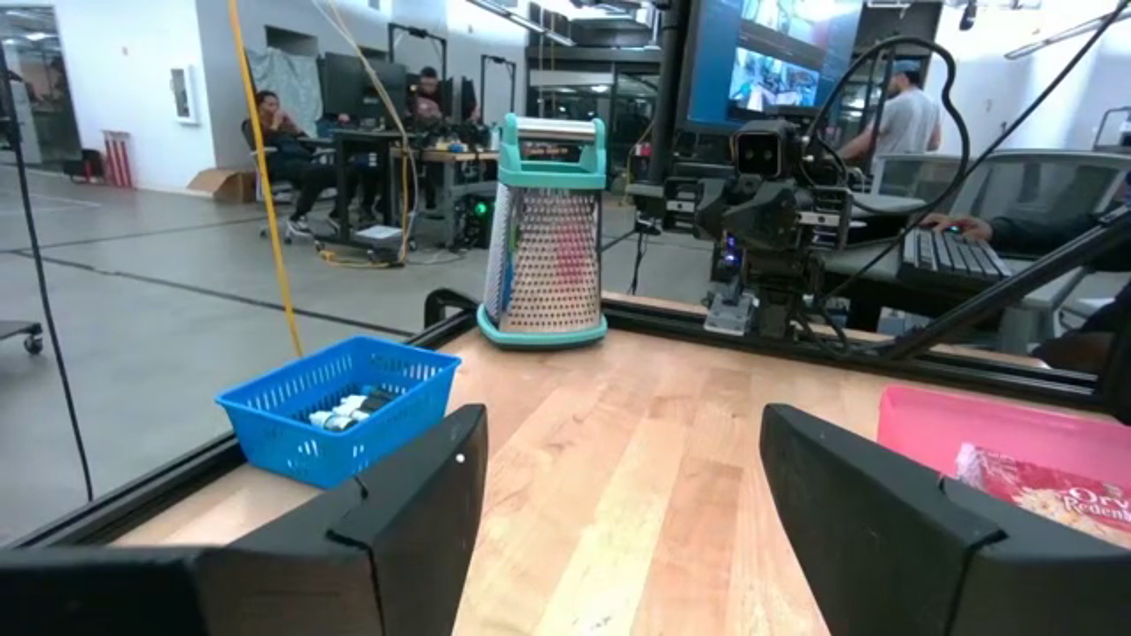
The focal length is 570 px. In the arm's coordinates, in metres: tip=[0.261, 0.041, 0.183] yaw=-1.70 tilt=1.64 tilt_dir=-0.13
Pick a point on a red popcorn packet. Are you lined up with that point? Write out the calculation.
Red popcorn packet: at (1082, 502)
Going straight down, the gripper lands: below the picture
Error right in the picture: about 0.333 m
Error up in the picture: about 0.220 m
Picture right, in the arm's axes = (cos(yaw), sin(yaw)) = (cos(-1.70), sin(-1.70)) = (-0.129, -0.992)
Picture up, in the arm's axes = (-sin(yaw), cos(yaw)) = (0.992, -0.129)
Move = error right * picture right + error up * picture up = 0.333 * (-0.129, -0.992) + 0.220 * (0.992, -0.129) = (0.175, -0.359) m
Goal = tip + move = (0.261, 0.041) + (0.175, -0.359) = (0.436, -0.318) m
Length of the move = sqrt(0.175^2 + (-0.359)^2) = 0.399 m
Lined up (within 0.02 m)? 0.399 >= 0.02, so no
